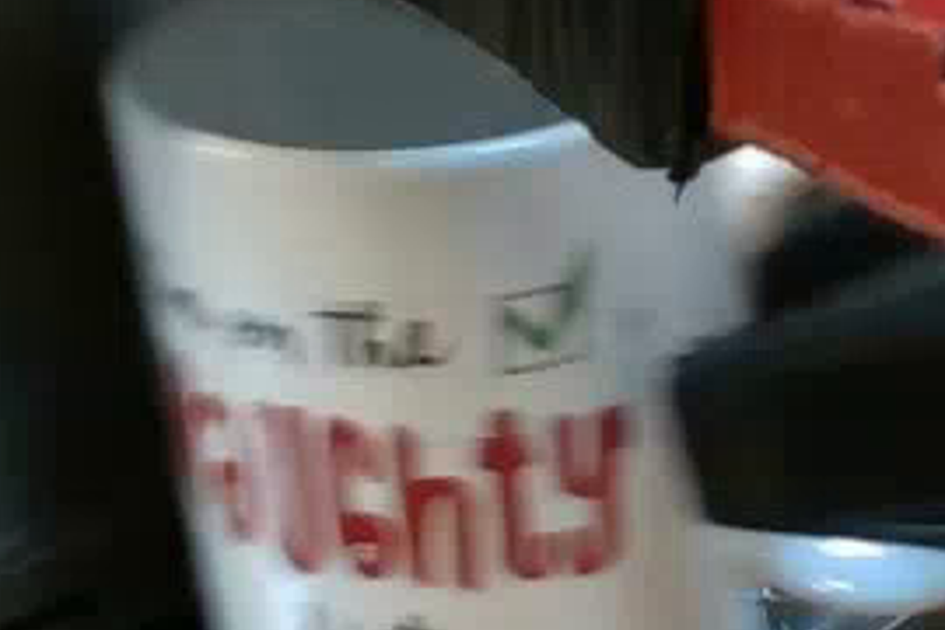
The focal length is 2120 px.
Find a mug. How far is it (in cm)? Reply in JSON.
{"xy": [414, 299], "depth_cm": 25.3}
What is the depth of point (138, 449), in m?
0.36
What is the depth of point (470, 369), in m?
0.26
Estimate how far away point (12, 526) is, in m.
0.34
